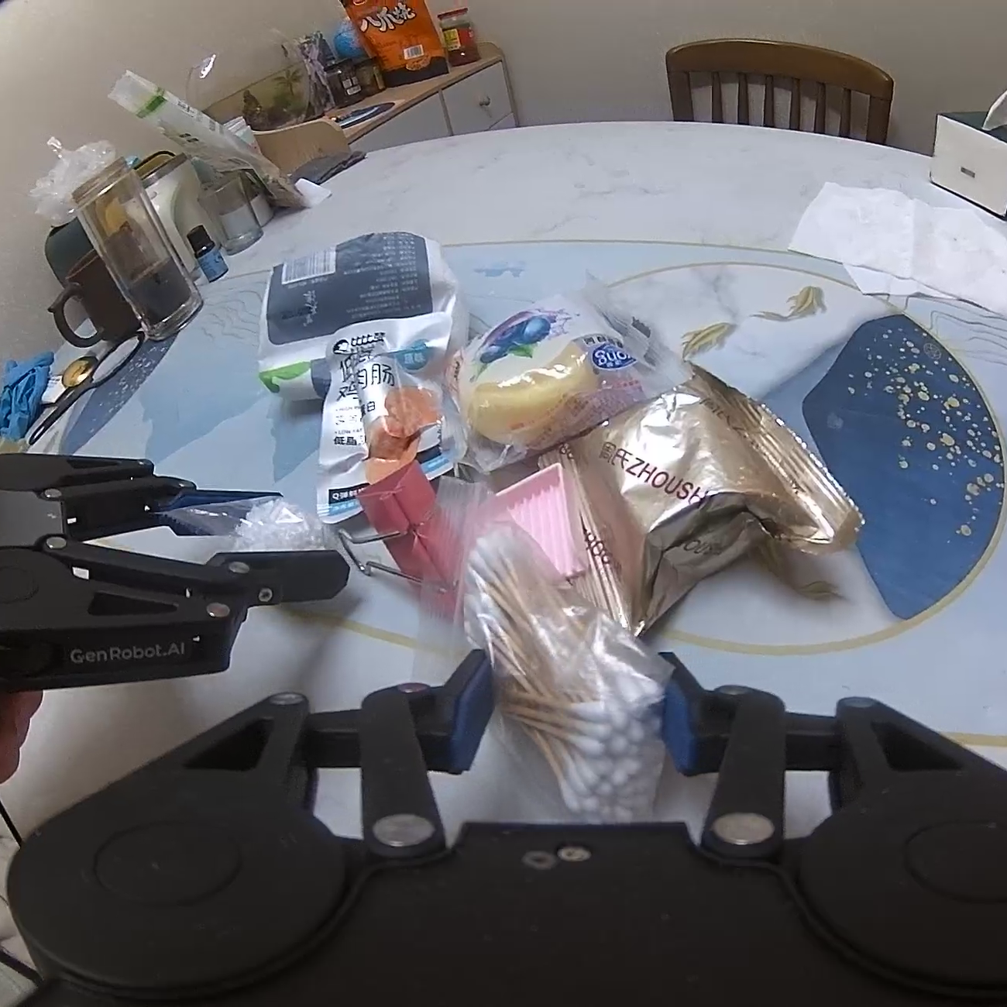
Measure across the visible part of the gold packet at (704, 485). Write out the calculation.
Real span ≈ 8.0 cm
Edges: (583, 536), (802, 444)
Apparent span = sqrt((802 - 583)^2 + (536 - 444)^2) = 238 px
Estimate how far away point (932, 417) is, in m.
0.23
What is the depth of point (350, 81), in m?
0.82
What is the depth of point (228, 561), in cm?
15.8
